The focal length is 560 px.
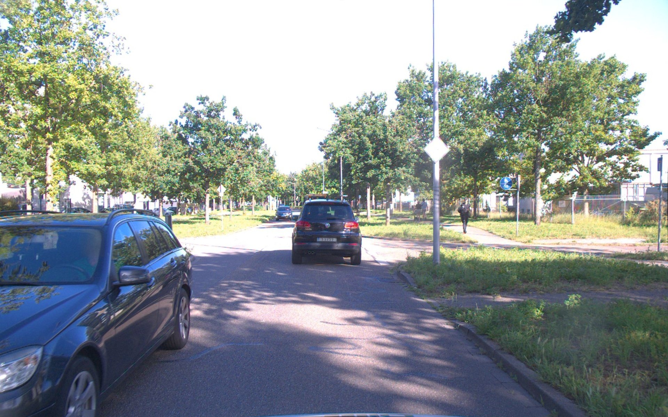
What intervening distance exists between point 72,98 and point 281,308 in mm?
9799

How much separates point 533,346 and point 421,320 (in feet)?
7.55

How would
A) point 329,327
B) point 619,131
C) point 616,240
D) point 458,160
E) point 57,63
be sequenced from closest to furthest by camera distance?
point 329,327 < point 57,63 < point 616,240 < point 619,131 < point 458,160

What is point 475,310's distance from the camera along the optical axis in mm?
7765

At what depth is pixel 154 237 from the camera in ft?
18.4

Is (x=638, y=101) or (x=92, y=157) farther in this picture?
(x=92, y=157)

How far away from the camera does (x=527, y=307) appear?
7.62m

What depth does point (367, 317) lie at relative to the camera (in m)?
7.90

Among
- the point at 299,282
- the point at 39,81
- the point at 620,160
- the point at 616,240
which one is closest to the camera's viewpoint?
the point at 299,282

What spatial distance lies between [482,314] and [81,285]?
486 cm

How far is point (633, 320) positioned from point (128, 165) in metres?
45.4

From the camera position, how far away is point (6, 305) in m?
3.56

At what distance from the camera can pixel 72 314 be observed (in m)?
3.61

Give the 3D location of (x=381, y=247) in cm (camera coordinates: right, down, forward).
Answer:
(154, 149, 2063)

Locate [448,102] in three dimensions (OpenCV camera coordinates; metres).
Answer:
(10.26, -9.16, 52.66)

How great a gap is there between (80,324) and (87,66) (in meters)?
15.4

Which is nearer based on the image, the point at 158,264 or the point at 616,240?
the point at 158,264

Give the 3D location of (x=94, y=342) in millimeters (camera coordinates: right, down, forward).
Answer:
(-1582, 845, 3627)

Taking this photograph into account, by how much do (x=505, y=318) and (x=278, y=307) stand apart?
3382 mm

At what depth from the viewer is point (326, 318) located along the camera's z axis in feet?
25.4

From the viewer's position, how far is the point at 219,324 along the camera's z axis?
730cm

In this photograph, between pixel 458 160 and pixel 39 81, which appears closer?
pixel 39 81

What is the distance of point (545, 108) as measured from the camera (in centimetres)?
2837
